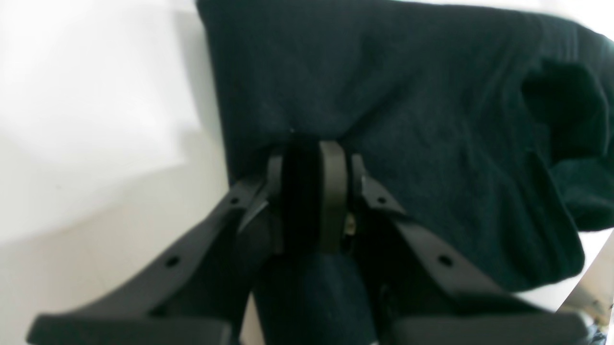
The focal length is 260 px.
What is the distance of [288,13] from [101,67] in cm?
7.7

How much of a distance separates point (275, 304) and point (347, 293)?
0.032m

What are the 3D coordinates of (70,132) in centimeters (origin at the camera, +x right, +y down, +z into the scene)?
(-8.9, -1.6, 9.5)

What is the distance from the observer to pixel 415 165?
0.465ft

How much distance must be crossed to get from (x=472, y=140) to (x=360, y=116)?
0.083 metres

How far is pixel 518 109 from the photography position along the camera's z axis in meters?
0.175

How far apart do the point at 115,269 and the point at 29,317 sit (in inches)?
1.22

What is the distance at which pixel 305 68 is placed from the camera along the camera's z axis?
0.378ft

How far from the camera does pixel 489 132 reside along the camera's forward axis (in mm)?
168

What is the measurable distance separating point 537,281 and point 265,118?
0.214 meters

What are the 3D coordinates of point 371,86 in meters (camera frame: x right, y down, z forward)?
(0.029, -0.044, 0.129)

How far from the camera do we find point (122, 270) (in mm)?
103

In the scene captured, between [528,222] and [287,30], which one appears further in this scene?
[528,222]

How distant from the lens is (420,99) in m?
0.143

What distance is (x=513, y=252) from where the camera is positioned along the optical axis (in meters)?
0.174

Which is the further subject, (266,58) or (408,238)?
(266,58)

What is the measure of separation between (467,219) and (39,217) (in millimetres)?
204

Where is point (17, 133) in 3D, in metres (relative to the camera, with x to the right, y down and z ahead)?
(-0.104, -0.015, 0.089)

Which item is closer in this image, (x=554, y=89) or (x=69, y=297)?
(x=69, y=297)

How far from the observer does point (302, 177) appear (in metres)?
0.111

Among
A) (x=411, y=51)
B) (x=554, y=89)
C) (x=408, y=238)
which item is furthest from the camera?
(x=554, y=89)

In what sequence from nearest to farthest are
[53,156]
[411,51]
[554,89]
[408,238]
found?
[408,238]
[53,156]
[411,51]
[554,89]

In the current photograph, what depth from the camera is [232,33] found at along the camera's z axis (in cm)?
10.4
